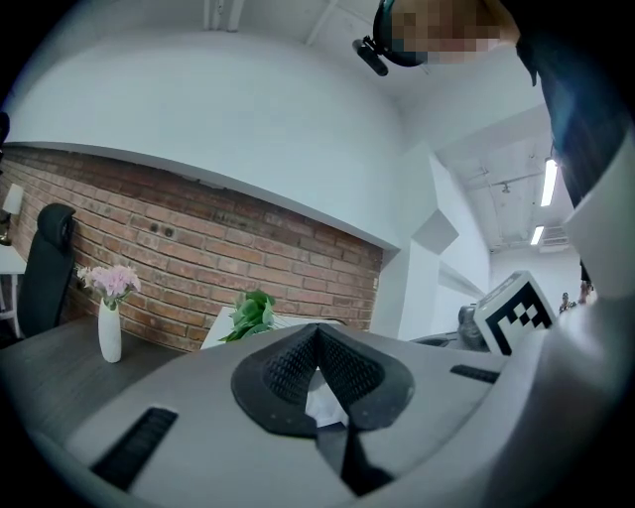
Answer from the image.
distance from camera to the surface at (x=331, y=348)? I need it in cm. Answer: 8.6
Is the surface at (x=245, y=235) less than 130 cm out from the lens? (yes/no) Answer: yes
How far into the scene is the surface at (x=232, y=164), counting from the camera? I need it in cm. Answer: 42.5
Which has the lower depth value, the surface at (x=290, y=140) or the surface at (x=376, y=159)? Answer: surface at (x=290, y=140)
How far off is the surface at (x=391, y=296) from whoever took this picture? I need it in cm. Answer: 75.1
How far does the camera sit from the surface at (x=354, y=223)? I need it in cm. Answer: 63.2
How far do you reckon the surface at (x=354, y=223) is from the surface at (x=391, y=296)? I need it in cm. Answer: 45.3
